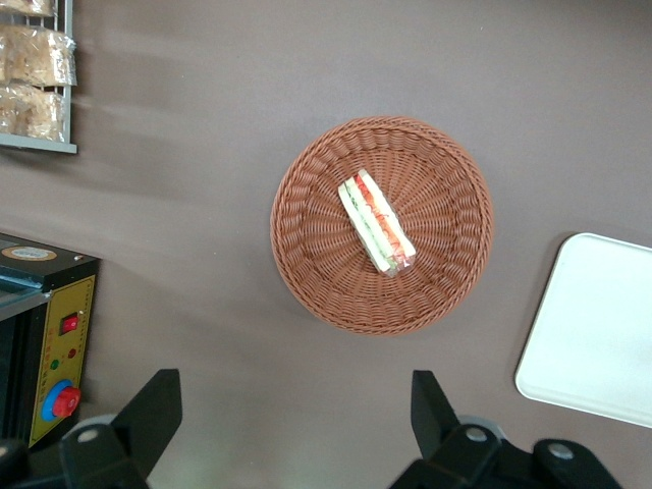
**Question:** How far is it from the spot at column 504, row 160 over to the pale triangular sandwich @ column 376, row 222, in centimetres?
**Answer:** 22.4 cm

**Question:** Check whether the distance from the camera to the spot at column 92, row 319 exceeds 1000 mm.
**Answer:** No

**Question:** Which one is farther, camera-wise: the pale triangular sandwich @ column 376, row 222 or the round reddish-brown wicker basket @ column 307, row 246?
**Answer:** The round reddish-brown wicker basket

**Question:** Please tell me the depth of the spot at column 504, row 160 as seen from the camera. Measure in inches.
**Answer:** 21.9 in

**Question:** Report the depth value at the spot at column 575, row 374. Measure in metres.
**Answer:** 0.603 m

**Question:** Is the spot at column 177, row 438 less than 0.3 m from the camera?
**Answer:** No

